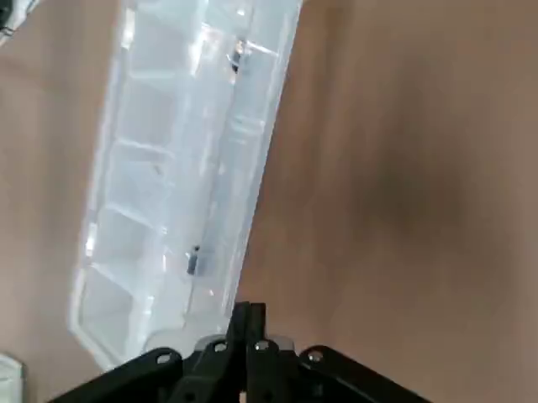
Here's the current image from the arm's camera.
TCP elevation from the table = 11 centimeters
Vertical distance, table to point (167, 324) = 9 centimeters
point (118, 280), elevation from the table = 8 centimeters
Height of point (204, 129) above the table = 6 centimeters
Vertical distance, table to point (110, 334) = 9 centimeters
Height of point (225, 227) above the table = 8 centimeters
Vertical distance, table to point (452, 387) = 0 centimeters
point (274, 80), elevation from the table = 7 centimeters
